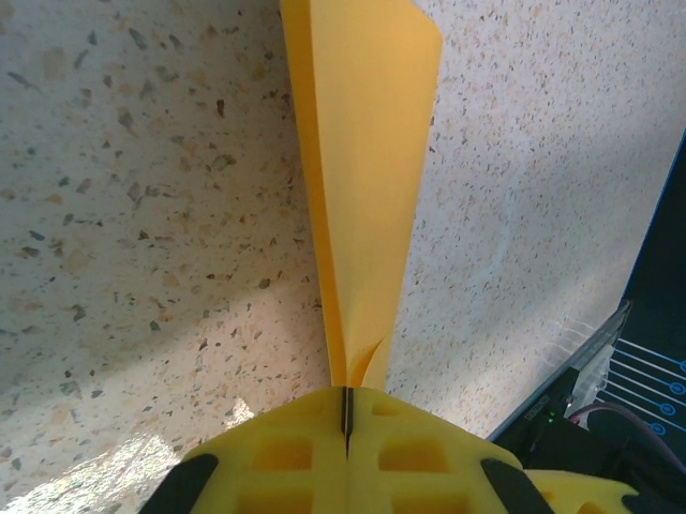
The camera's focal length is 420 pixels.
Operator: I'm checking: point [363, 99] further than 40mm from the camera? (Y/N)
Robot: Y
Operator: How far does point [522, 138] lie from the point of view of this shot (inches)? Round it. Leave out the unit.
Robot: 8
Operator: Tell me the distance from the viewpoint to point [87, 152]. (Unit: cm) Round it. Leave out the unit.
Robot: 8
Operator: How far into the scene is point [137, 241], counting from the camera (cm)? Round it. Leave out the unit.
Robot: 9
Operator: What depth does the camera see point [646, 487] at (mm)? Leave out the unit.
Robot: 305
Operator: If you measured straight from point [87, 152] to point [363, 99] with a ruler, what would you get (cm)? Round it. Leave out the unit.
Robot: 7
